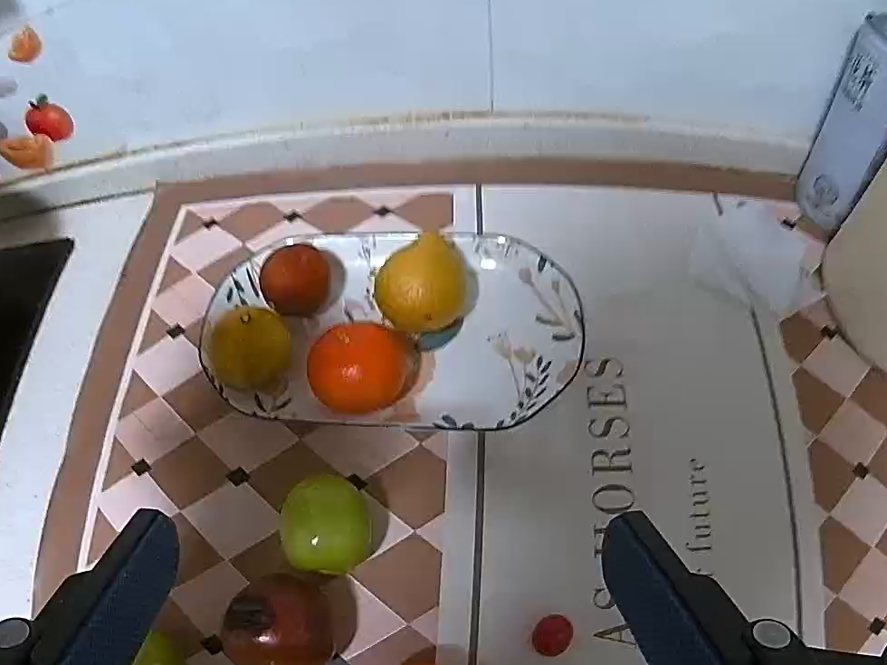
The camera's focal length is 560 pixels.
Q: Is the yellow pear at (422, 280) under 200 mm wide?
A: Yes.
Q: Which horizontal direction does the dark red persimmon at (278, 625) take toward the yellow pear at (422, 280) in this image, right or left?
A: right
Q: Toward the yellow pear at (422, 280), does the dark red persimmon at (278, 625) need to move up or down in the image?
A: up
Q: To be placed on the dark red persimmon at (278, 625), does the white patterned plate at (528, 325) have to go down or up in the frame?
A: down
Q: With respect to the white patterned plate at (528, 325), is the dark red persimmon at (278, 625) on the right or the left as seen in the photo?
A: left
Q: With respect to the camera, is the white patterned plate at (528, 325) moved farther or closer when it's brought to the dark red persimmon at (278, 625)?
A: closer
